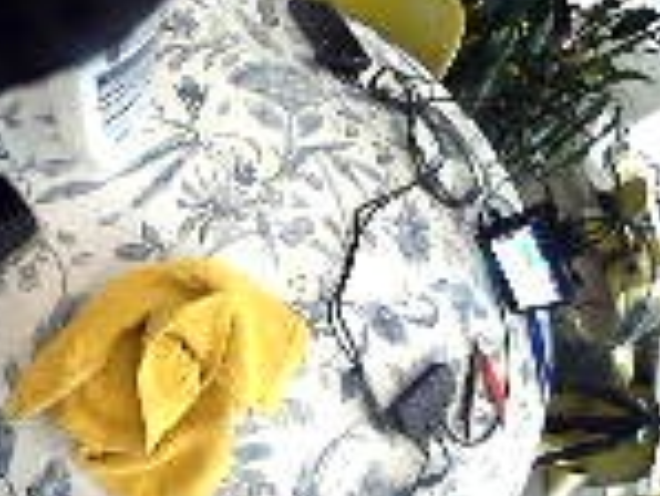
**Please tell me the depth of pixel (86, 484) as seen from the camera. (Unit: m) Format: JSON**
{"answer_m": 0.154}

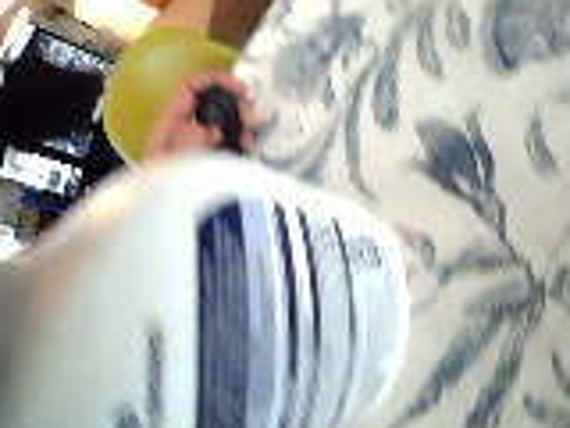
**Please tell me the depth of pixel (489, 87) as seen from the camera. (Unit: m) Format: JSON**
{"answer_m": 0.070}

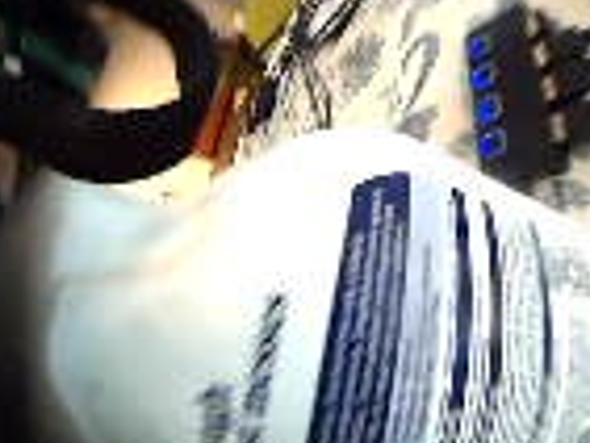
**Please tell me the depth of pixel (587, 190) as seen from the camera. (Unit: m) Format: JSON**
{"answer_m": 0.085}

